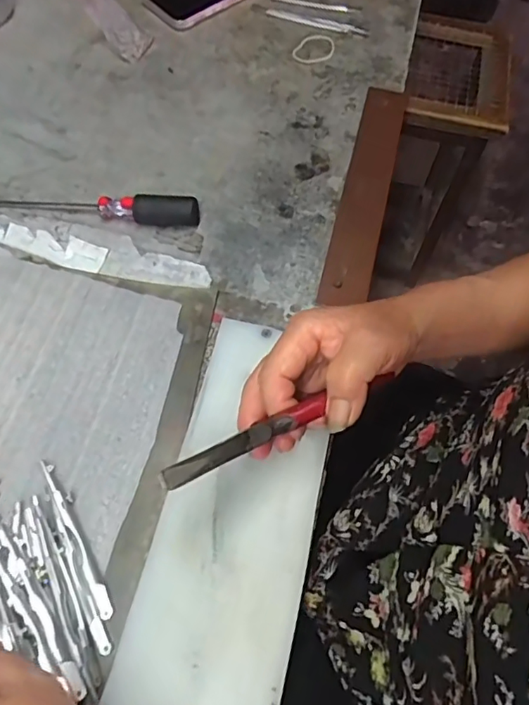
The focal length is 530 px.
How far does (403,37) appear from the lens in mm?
549

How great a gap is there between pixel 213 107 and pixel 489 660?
48.3 cm

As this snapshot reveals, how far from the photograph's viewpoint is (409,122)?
0.78 meters

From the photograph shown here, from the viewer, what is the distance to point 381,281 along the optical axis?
1.20 metres

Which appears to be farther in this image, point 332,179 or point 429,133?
point 429,133

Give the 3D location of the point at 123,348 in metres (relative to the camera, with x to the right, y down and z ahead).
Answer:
(-0.103, -0.004, 0.394)

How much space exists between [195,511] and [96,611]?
0.08 metres

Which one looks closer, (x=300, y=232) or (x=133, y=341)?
(x=133, y=341)

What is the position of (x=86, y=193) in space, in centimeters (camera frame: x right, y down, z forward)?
(-15.5, -14.0, 46.5)

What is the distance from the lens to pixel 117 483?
1.170 ft

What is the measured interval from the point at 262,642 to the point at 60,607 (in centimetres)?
11.8

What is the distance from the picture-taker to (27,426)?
37.4cm

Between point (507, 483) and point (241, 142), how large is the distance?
372 mm

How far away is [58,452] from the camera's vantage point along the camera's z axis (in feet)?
1.19

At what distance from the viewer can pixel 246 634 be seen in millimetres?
314

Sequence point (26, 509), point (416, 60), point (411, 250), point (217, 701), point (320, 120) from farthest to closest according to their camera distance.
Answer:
point (411, 250) → point (416, 60) → point (320, 120) → point (26, 509) → point (217, 701)

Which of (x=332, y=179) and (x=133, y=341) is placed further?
(x=332, y=179)

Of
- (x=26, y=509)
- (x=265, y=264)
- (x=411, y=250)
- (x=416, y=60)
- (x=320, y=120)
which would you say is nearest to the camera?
(x=26, y=509)

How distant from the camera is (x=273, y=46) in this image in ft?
1.81

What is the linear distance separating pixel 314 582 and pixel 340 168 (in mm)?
349

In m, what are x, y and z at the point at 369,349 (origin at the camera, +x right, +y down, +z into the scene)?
(0.057, -0.002, 0.283)

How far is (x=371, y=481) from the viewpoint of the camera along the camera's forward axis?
423 mm

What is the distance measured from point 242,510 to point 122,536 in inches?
3.01
